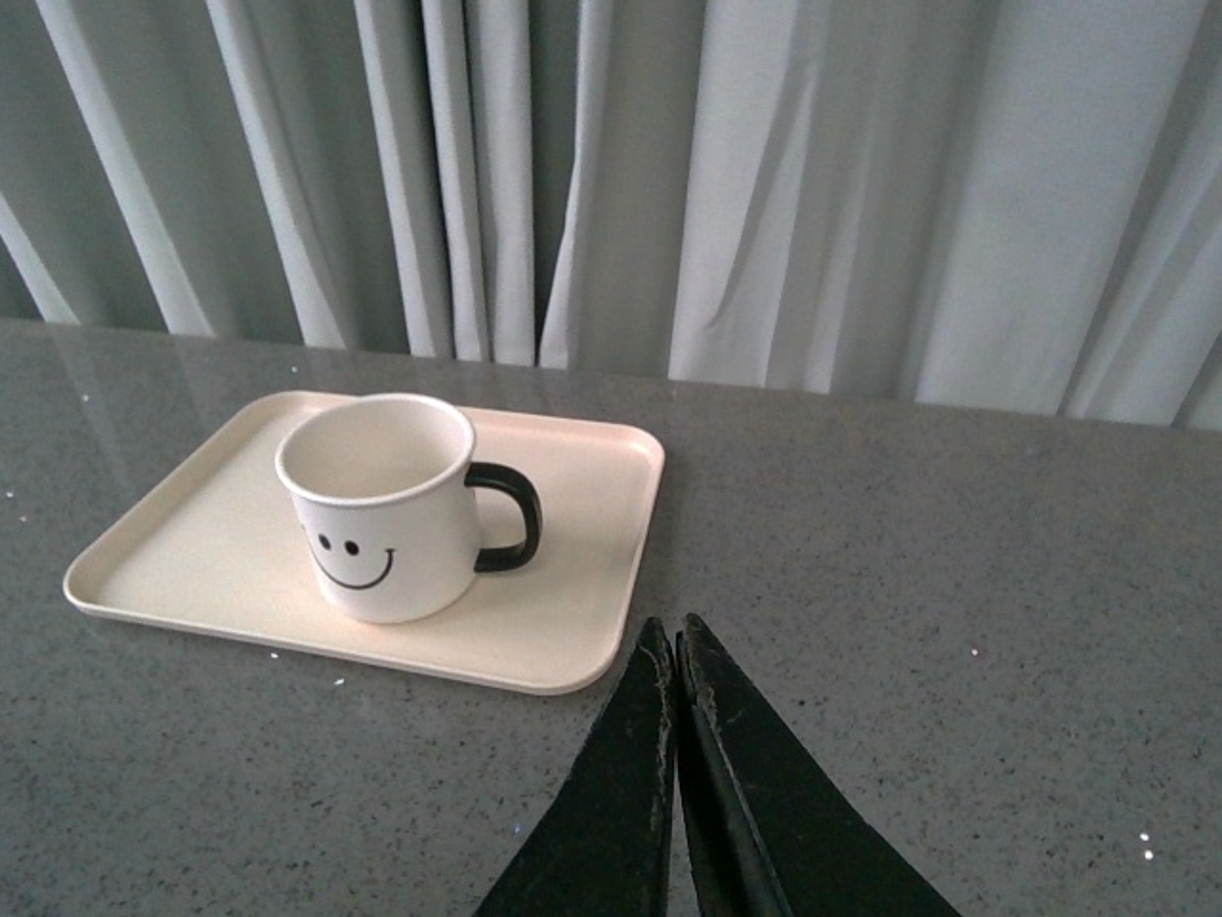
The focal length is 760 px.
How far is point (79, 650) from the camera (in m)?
0.384
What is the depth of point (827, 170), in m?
0.486
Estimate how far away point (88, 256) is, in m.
0.696
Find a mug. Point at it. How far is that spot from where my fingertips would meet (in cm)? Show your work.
Where the fingertips would meet: pixel (671, 638), depth ≈ 10.0 cm
Mug: pixel (379, 472), depth ≈ 41.8 cm
Ahead = object depth - fingertip depth = 41.8 - 10.0 = 31.8 cm
Right of the fingertips ≈ -13.6 cm
Down from the fingertips ≈ -2.0 cm
Distance = √(ahead² + right² + down²) = √(31.8² + (-13.6)² + (-2.0)²) = 34.6 cm
